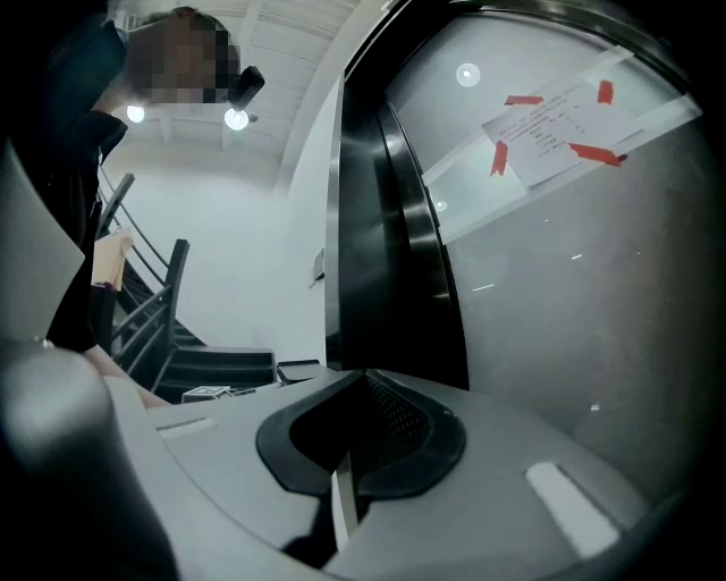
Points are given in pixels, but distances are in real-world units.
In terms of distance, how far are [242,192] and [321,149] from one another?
11.648 ft

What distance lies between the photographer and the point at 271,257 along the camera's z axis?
326.2 centimetres

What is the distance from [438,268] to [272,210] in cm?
421.8

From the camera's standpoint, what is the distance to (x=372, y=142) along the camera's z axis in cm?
55.3

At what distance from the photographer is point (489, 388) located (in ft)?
0.845

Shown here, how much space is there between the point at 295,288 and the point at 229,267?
2.887m

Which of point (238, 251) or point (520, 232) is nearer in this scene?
point (520, 232)

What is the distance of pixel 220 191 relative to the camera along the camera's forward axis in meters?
2.935

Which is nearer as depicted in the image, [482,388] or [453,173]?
[482,388]

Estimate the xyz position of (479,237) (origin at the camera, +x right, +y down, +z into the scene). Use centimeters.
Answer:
(24.0, -10.0, 31.0)

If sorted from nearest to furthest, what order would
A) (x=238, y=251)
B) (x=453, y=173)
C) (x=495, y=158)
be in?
(x=495, y=158), (x=453, y=173), (x=238, y=251)

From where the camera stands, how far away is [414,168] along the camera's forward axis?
46.6 centimetres

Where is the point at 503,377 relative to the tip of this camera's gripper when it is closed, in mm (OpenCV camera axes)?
(263, 115, 135)

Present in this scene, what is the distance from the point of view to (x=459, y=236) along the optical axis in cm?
34.7

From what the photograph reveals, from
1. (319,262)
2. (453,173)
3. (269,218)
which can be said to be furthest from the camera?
(269,218)

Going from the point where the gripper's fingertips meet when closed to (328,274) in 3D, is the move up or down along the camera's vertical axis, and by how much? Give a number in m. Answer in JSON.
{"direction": "up", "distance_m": 0.079}

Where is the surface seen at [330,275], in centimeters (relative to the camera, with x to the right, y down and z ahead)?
(-6.9, -2.2, 35.2)

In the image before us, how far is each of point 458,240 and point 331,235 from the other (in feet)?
0.944

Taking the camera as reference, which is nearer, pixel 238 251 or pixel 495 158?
pixel 495 158

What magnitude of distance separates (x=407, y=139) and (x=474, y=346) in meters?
0.698

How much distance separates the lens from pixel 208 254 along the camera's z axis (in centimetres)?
261.5

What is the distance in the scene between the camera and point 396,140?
548 mm

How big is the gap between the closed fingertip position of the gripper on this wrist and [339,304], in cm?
20.4

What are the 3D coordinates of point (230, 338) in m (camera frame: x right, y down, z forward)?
(-2.368, 0.944, 2.542)

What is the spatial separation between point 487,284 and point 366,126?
78.2 centimetres

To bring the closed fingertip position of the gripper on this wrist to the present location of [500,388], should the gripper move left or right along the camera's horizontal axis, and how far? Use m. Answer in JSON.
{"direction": "right", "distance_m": 0.262}

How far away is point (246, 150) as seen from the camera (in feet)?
11.239
